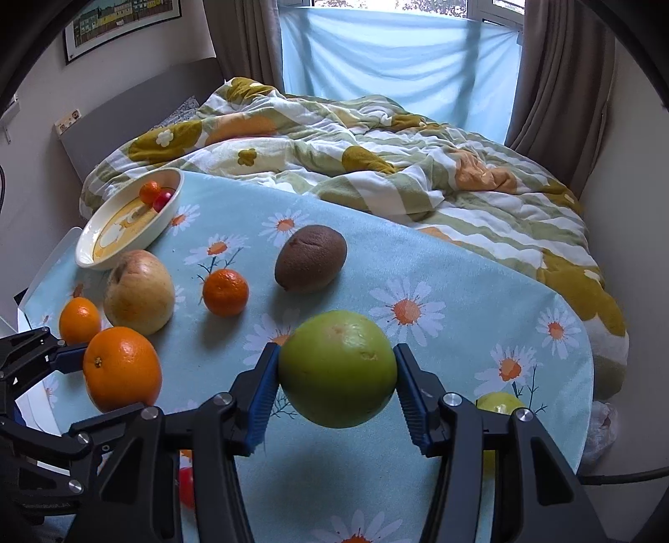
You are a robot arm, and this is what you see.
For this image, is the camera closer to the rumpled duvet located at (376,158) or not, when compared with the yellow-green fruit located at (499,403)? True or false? False.
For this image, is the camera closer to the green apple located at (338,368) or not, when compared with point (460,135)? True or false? True.
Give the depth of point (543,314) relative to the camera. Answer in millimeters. 184 millimeters.
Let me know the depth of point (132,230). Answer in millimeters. 269 millimeters.
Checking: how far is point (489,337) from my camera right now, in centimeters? 17.7 centimeters.
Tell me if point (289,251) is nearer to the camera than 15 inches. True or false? True.
